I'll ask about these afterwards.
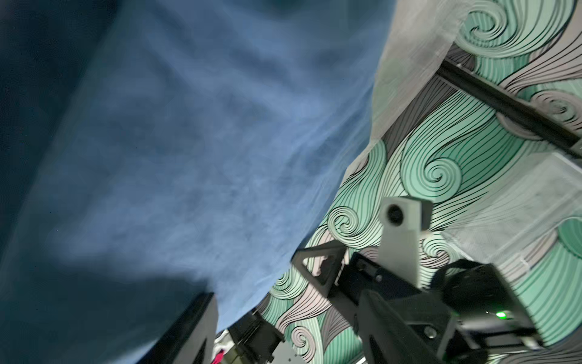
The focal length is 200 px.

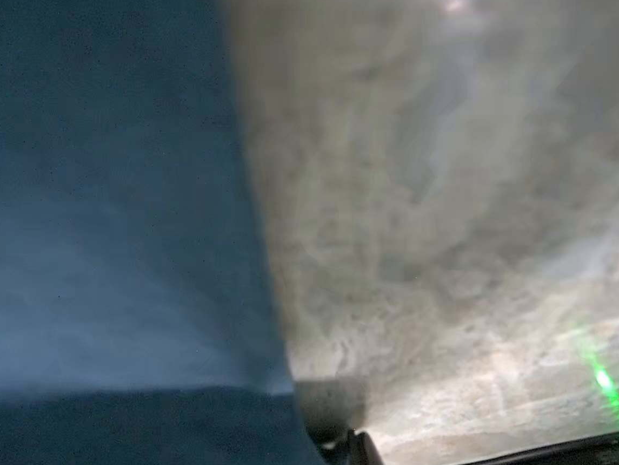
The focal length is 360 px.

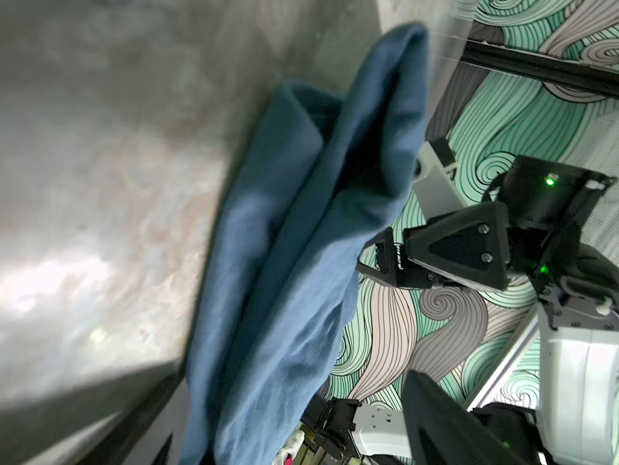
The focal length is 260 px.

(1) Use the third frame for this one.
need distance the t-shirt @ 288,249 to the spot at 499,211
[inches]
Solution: 8.0 inches
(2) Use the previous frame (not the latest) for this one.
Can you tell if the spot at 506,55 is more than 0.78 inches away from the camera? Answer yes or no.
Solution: yes
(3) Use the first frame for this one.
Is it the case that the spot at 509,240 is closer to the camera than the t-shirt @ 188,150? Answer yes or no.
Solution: no
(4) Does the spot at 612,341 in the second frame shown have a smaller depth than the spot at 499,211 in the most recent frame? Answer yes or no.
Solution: yes
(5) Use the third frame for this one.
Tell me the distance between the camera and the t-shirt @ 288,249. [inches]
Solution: 3.3 inches
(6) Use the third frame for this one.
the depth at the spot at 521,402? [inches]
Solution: 27.5 inches
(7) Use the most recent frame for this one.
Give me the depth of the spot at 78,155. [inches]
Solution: 1.5 inches
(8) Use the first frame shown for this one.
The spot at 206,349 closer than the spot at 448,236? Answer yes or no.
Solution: yes
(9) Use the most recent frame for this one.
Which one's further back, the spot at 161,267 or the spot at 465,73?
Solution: the spot at 465,73
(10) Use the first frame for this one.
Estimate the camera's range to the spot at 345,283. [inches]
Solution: 10.2 inches
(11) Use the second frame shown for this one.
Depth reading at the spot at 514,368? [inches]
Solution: 3.0 inches
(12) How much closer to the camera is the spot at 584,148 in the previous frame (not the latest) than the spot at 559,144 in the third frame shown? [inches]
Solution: 22.6 inches
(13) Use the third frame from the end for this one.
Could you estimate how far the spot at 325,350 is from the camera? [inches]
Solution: 30.1 inches
